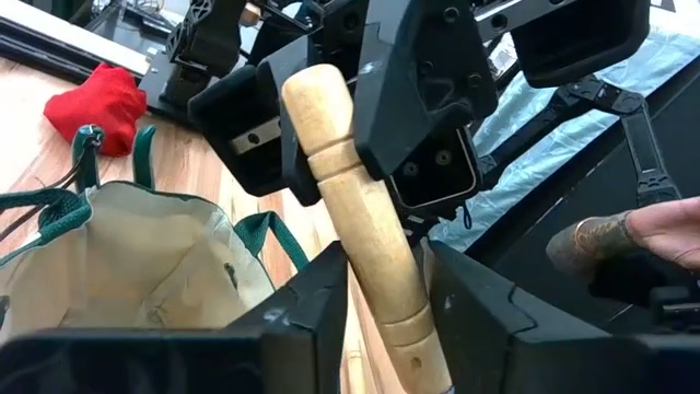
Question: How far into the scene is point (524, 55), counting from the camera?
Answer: Its depth is about 15.5 centimeters.

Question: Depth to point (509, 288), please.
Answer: 7.3 centimeters or so.

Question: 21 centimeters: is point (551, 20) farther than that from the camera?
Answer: No.

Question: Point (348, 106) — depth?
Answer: Looks like 9.5 centimeters.

